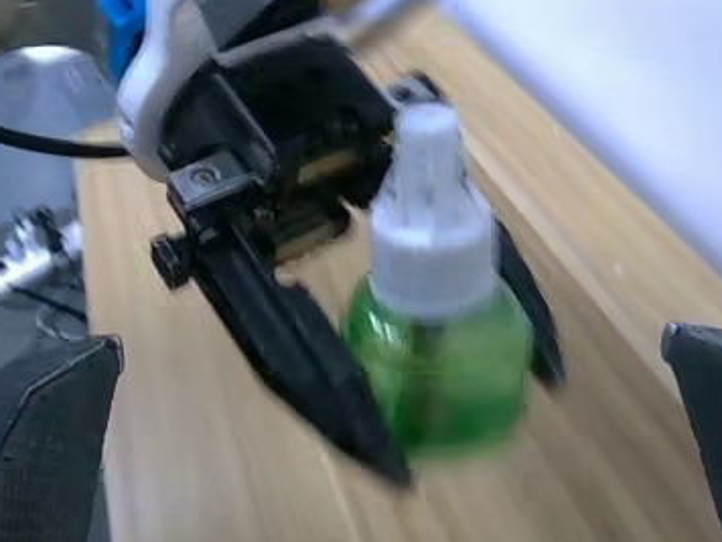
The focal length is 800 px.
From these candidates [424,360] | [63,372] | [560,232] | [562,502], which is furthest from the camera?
[560,232]

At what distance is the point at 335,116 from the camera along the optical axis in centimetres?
18.9

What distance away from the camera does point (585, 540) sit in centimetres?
29.6

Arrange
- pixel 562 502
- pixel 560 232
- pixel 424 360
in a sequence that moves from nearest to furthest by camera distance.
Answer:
1. pixel 424 360
2. pixel 562 502
3. pixel 560 232

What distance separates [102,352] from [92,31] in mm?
166

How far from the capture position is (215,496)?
1.100 ft

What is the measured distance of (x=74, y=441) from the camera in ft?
0.278

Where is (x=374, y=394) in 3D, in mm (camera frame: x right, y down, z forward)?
(3, 27, 172)

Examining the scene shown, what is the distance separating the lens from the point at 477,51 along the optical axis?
526mm

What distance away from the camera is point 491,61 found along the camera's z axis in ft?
1.695

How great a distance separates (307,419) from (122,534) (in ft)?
0.645

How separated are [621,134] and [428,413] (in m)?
0.264

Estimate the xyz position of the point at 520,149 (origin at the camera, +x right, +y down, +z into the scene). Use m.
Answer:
(0.090, -0.069, 0.455)

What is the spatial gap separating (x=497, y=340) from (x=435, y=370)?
1.5 centimetres

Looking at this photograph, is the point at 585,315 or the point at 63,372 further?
the point at 585,315

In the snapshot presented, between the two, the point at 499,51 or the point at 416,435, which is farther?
the point at 499,51

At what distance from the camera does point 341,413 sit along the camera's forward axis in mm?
168

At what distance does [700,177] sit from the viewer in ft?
1.124

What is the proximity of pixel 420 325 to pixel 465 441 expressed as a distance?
0.099 feet

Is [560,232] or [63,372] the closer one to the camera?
[63,372]

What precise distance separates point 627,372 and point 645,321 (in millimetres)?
29

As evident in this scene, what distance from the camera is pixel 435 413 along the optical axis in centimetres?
17.1

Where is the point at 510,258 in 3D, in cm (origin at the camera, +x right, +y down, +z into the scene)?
(3.8, -0.3, 20.7)
